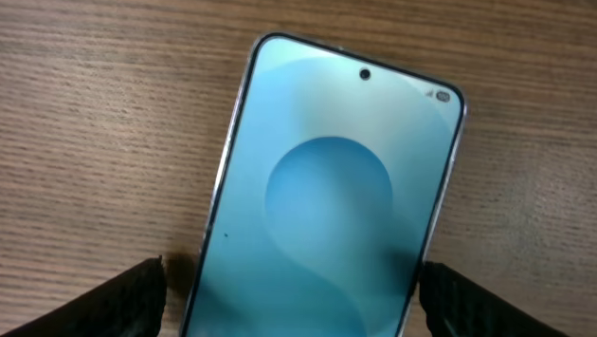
the spot at pixel x=525, y=190 depth estimate:
113 mm
depth reading for the spot at pixel x=460, y=263:
112 mm
the spot at pixel x=138, y=161 distance from viewpoint:
99 mm
extra camera distance the spot at pixel x=230, y=263 compared to the spot at pixel x=76, y=316:
36 mm
the spot at pixel x=223, y=269 depth estimate:
96 mm
